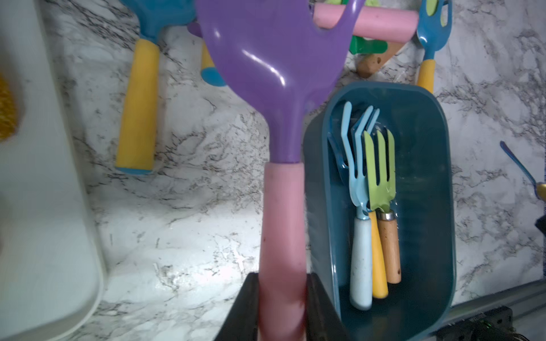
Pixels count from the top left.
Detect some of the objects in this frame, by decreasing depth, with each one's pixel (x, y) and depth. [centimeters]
- blue toy shovel: [432, 35]; 26.3 cm
- dark teal plastic bin: [413, 307]; 22.6 cm
- light blue toy fork: [361, 284]; 21.4 cm
- pink handled toy tool: [392, 25]; 18.0 cm
- blue toy shovel: [136, 145]; 14.9 cm

